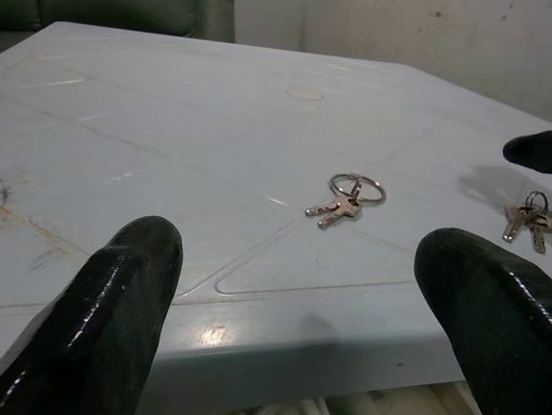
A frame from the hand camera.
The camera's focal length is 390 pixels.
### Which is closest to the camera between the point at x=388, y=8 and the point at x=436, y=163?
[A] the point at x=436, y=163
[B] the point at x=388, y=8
[A]

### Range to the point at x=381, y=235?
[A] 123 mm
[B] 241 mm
[B]

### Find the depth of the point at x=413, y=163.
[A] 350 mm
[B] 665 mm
[A]

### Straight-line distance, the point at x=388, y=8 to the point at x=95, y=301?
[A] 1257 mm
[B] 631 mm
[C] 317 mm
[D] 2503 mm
[A]

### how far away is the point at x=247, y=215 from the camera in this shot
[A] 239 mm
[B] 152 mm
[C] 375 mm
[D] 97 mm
[A]

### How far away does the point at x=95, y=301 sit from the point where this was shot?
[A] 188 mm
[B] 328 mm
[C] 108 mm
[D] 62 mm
[D]

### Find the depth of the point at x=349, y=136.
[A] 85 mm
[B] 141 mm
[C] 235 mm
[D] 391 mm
[D]

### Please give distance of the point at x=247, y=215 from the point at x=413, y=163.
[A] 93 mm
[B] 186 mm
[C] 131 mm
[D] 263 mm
[B]

